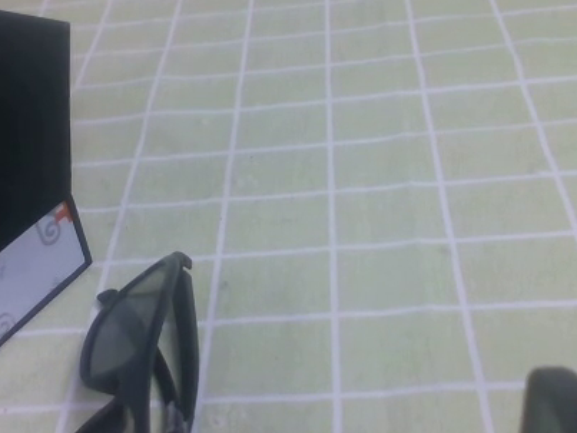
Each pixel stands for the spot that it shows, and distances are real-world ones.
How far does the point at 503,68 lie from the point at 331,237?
15.2cm

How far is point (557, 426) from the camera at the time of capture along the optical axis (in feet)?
0.32

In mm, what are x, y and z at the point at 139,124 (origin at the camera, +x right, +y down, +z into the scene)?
(-78, -48, 456)

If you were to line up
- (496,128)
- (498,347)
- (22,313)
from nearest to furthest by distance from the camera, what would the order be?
(498,347)
(22,313)
(496,128)

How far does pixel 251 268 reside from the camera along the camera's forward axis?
1.168 feet

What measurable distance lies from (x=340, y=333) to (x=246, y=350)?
0.116 feet

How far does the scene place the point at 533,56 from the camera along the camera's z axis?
46.1cm

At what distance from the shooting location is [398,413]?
11.37 inches

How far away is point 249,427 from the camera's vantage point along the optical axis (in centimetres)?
29.2

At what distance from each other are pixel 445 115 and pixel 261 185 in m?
0.10

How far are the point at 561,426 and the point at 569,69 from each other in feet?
1.24

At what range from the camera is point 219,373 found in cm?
31.3

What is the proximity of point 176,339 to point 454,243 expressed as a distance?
0.12 meters

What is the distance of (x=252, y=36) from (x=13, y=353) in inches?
10.23

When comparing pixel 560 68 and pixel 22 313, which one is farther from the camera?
pixel 560 68

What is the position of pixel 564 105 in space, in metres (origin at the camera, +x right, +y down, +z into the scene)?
(0.129, -0.052, 0.420)

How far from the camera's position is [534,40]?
1.554 ft

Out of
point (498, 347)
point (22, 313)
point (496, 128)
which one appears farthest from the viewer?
point (496, 128)

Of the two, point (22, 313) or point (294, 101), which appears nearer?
point (22, 313)

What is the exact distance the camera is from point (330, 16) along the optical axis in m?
0.53

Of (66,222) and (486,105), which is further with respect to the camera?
(486,105)

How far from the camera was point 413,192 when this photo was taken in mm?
382

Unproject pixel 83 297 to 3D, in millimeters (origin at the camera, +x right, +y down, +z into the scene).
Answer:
(-85, 33, 356)
